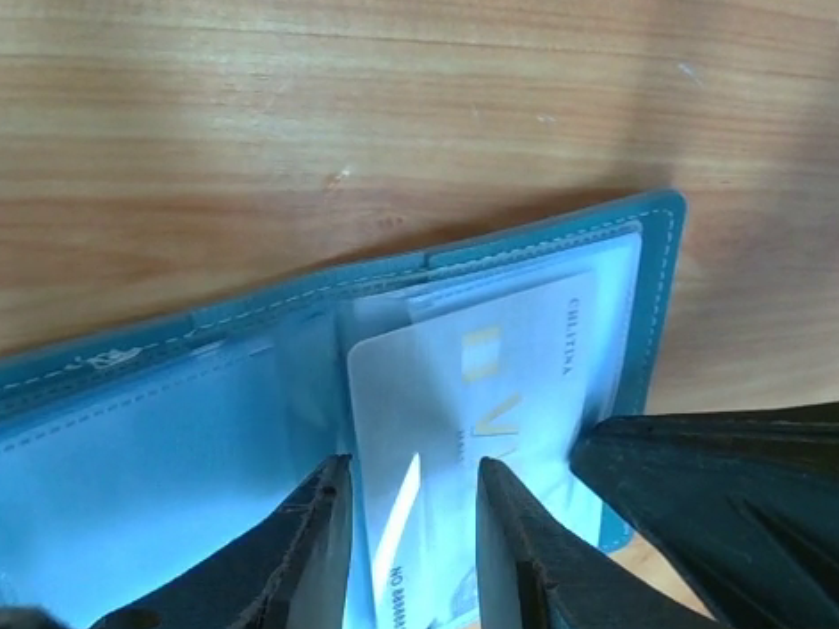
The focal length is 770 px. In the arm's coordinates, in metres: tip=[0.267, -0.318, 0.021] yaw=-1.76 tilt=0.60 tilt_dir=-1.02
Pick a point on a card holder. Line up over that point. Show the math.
Card holder: pixel (34, 480)
Going straight down, the gripper lands at: (405, 466)
Gap right in the image ≈ -0.064 m
Gap up in the image ≈ 0.014 m
Image right, in the arm's axes = (cos(yaw), sin(yaw)) = (cos(-1.76), sin(-1.76)) = (-0.188, -0.982)
Image up, in the arm's axes = (-sin(yaw), cos(yaw)) = (0.982, -0.188)
Move = gap right × image right + gap up × image up = -0.064 × (-0.188, -0.982) + 0.014 × (0.982, -0.188) = (0.026, 0.060) m
Goal = tip + move = (0.267, -0.318) + (0.026, 0.060) = (0.293, -0.258) m
Distance to move = √(0.026² + 0.060²) = 0.065 m
Lined up before the move (within 0.02 m)? 0.065 ≥ 0.02, so no
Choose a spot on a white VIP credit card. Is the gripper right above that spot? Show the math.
White VIP credit card: pixel (469, 382)
Going straight down, the gripper lands at: (405, 466)
Gap right in the image ≈ 0.013 m
Gap up in the image ≈ 0.015 m
Image right, in the arm's axes = (cos(yaw), sin(yaw)) = (cos(-1.76), sin(-1.76)) = (-0.188, -0.982)
Image up, in the arm's axes = (-sin(yaw), cos(yaw)) = (0.982, -0.188)
Move = gap right × image right + gap up × image up = 0.013 × (-0.188, -0.982) + 0.015 × (0.982, -0.188) = (0.012, -0.016) m
Goal = tip + move = (0.267, -0.318) + (0.012, -0.016) = (0.279, -0.334) m
Distance to move = √(0.012² + (-0.016)²) = 0.02000 m
Lined up (within 0.02 m)? 0.02000 ≥ 0.02, so no
